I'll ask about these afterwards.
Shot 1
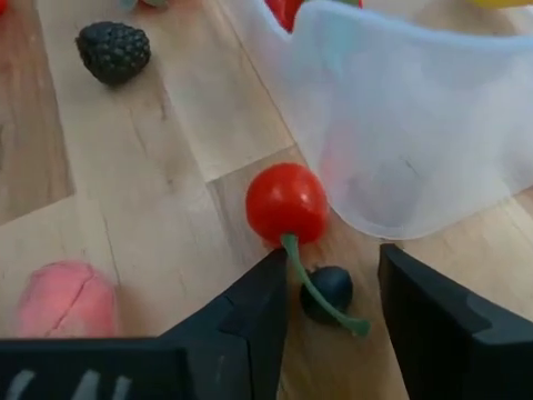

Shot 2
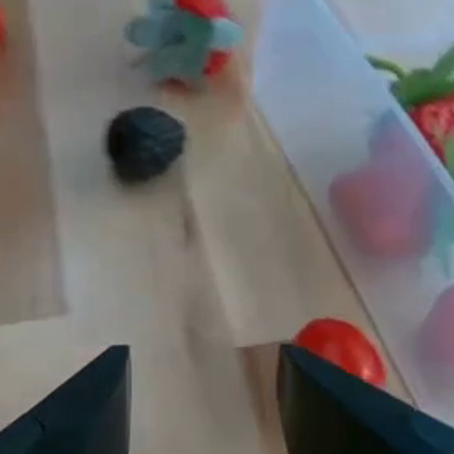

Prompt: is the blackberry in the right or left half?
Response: left

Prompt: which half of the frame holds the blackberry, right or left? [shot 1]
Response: left

